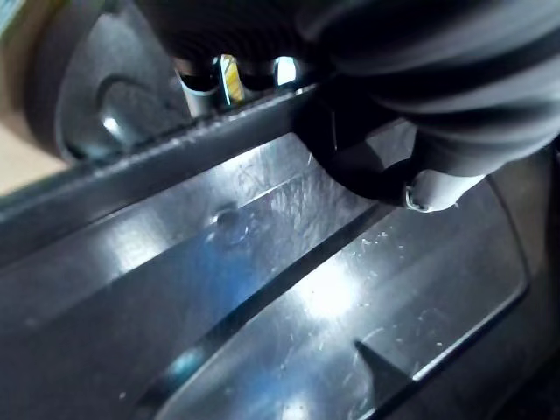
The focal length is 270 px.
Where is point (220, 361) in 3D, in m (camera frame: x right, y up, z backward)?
(-0.026, -0.055, -0.110)

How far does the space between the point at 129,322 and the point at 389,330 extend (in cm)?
12.6

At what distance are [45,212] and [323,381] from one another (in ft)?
0.435

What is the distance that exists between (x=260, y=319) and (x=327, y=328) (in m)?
0.040

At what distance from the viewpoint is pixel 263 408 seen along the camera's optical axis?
130 mm

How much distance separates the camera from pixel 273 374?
4.77 inches

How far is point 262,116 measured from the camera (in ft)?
0.260

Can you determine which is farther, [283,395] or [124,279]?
[283,395]

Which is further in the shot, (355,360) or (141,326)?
(355,360)

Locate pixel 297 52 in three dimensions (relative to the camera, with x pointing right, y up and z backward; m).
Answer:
(0.003, 0.040, -0.063)

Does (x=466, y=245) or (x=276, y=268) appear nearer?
(x=276, y=268)

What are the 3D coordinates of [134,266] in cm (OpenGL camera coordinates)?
(-4.8, -1.3, -8.6)

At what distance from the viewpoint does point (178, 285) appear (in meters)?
0.092

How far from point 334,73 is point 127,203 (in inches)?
2.74

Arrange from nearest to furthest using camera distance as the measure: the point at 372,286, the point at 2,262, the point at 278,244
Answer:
the point at 2,262
the point at 278,244
the point at 372,286

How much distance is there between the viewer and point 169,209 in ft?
0.289

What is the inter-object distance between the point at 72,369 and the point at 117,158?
0.068m

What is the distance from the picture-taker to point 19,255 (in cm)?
7.2

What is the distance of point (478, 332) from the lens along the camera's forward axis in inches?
7.53

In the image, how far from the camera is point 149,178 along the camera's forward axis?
0.244ft

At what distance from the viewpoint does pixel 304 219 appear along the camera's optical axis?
0.109 meters

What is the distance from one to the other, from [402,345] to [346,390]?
0.129 ft

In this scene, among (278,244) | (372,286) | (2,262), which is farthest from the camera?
(372,286)
